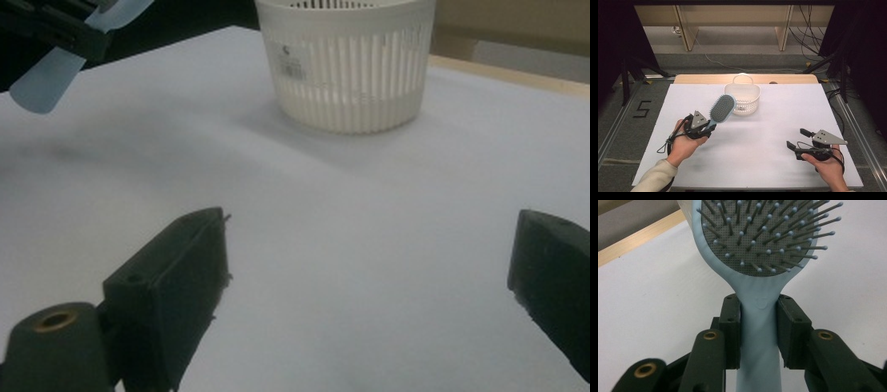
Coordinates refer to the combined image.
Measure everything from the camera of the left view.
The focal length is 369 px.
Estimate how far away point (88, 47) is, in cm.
26.7
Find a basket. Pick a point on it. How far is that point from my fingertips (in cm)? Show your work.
Where the fingertips would meet: pixel (362, 223), depth ≈ 11.2 cm
Basket: pixel (345, 64), depth ≈ 28.2 cm
Forward = object depth - fingertip depth = 28.2 - 11.2 = 17.0 cm
Right of the fingertips ≈ 0.0 cm
Down from the fingertips ≈ -11.2 cm
Straight-line distance = √(forward² + right² + down²) = √(17.0² + 0.0² + (-11.2)²) = 20.4 cm
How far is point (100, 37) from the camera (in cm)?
26.6
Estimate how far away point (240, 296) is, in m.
0.20
